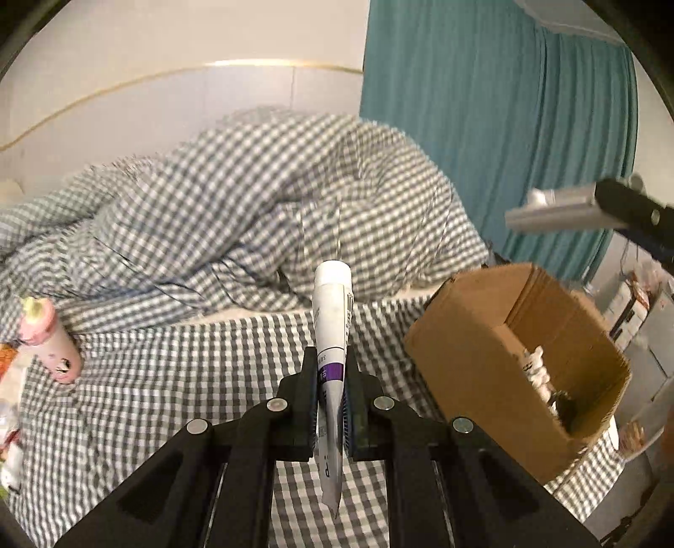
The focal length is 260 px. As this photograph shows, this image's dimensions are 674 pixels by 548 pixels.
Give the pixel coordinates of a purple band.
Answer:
[331, 372]

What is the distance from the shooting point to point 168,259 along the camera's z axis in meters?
0.351

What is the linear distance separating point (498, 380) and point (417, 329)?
13.5 cm

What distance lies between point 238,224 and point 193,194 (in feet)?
0.268

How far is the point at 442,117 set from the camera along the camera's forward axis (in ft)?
3.910

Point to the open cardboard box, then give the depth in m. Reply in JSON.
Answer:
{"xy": [464, 380], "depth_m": 0.248}

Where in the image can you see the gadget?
(548, 211)

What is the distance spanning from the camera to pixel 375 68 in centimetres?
93.8

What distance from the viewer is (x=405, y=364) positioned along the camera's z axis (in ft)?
1.192

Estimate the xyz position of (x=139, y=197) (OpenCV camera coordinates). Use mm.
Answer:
(-267, -130, 283)

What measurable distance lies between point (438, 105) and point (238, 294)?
1518mm

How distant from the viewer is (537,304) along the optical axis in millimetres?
357

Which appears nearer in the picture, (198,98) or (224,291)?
(224,291)

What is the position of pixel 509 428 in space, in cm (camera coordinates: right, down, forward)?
(17.9, 13.8, 18.1)

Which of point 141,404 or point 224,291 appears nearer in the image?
point 141,404

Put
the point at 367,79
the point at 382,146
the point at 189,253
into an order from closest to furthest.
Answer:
1. the point at 189,253
2. the point at 382,146
3. the point at 367,79

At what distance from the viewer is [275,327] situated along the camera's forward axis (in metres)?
0.422

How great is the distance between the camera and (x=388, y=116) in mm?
1130

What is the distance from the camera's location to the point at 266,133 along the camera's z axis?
12.68 inches

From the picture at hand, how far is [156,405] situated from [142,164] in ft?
1.852
